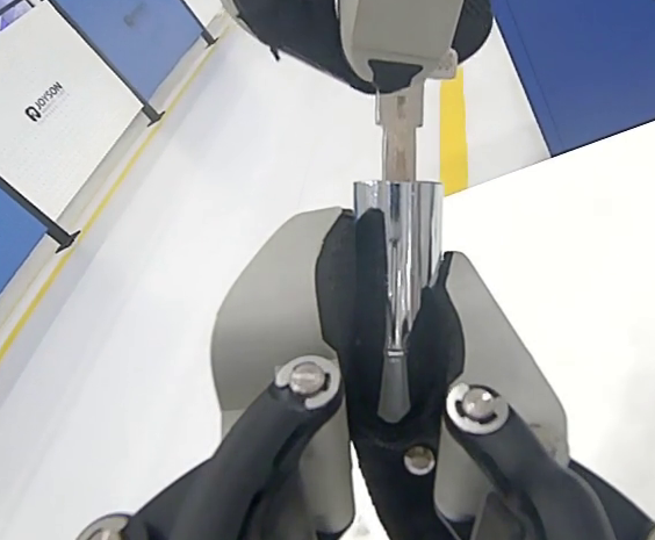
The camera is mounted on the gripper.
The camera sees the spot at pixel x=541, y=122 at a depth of 111.4 cm.
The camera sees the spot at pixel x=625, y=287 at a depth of 41.4 cm.
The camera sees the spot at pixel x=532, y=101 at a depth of 108.6 cm.
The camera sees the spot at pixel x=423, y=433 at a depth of 10.5 cm.
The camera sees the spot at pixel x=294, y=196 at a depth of 226.7 cm.
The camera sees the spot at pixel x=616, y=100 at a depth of 105.0 cm.
